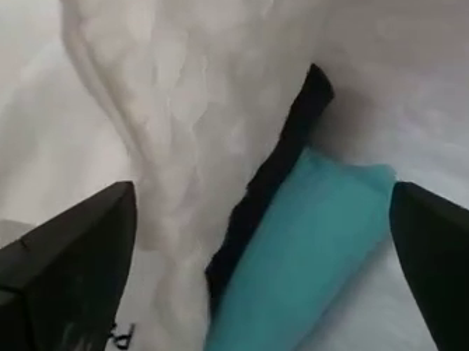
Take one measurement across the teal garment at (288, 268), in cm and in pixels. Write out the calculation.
True size ≈ 3.6 cm
Opposite edges: (247, 246), (334, 294)
Size in the image = √((334 − 247)² + (294 − 246)²) = 99 px
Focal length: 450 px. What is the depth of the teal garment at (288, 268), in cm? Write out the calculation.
Depth = focal length × true size / size in the image = 450 × 3.6 / 99 = 16.4 cm
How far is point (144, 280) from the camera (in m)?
0.133
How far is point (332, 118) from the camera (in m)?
0.199
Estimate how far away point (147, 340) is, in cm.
13.4
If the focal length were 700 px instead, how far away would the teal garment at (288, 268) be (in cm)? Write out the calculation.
Depth = focal length × true size / size in the image = 700 × 3.6 / 99 = 25.5 cm
